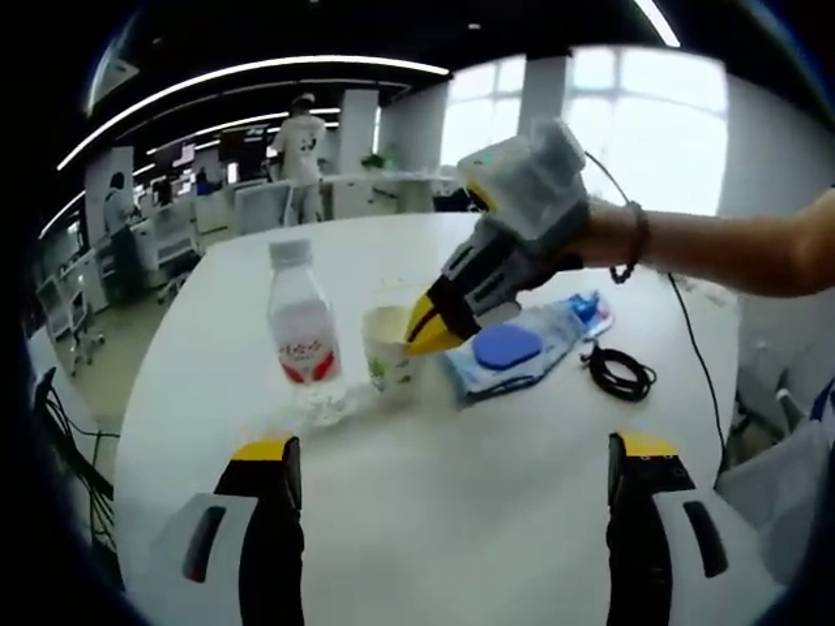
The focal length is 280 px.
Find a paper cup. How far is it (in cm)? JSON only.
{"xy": [393, 371], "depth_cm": 24.6}
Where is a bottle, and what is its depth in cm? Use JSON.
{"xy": [300, 316], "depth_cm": 17.6}
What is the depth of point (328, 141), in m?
4.57
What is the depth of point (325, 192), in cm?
270.2
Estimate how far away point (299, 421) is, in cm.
23.8
